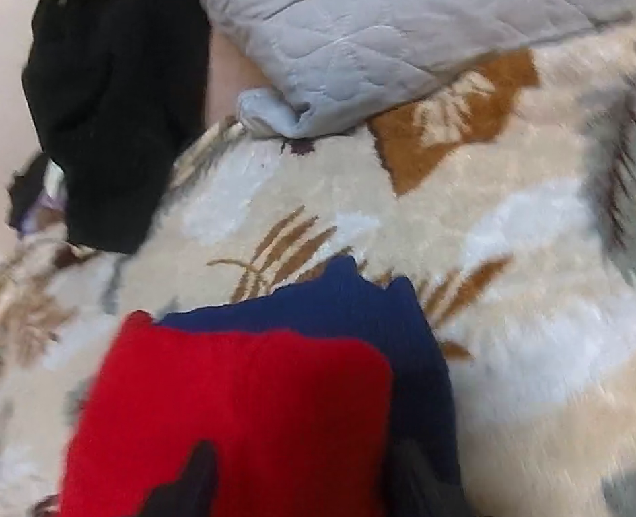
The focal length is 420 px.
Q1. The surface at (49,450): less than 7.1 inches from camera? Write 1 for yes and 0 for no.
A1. 0

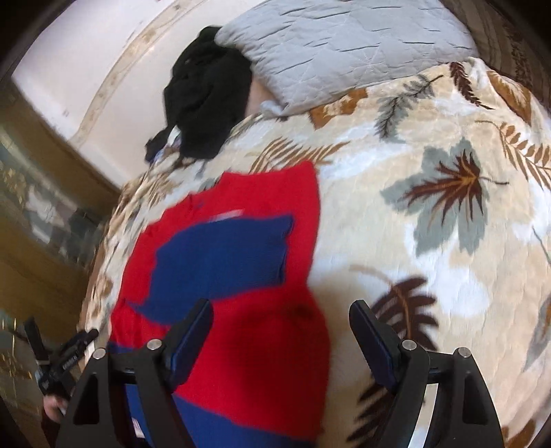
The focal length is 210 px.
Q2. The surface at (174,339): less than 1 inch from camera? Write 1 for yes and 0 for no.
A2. 0

